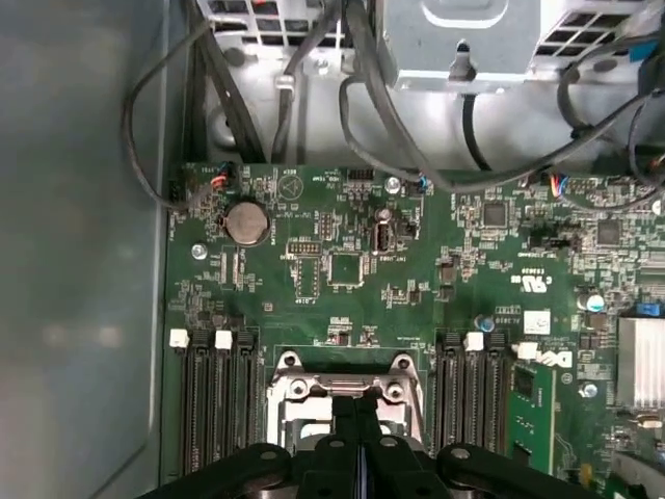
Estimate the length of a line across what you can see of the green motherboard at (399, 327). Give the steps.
True size ~ 22.5 cm
Endpoints: (166, 322), (618, 332)
Size in the image = sqrt((618 - 166)**2 + (332 - 322)**2) = 452 px
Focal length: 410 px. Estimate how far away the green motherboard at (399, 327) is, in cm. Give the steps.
Distance = focal length * true size / size in the image = 410 * 22.5 / 452 = 20.4 cm
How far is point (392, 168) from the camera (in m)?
0.17
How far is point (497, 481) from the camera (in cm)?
9.6
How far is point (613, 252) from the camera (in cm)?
20.5
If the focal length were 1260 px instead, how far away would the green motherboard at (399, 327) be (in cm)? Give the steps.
Distance = focal length * true size / size in the image = 1260 * 22.5 / 452 = 62.7 cm
